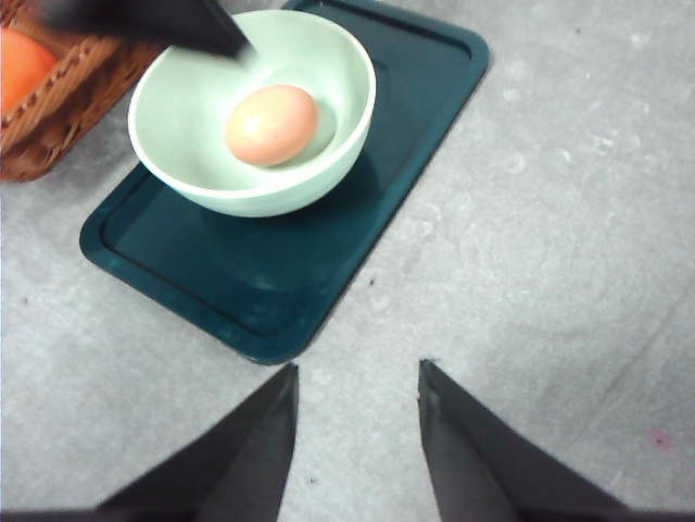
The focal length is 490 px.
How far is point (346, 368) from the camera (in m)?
0.258
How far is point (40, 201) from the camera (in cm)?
32.3
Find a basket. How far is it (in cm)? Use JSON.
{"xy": [98, 67], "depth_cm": 31.6}
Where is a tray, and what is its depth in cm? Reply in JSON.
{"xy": [258, 283], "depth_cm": 28.0}
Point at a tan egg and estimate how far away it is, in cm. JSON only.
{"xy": [274, 124], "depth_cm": 28.2}
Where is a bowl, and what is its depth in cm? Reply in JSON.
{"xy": [187, 95], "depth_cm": 29.6}
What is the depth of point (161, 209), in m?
0.310
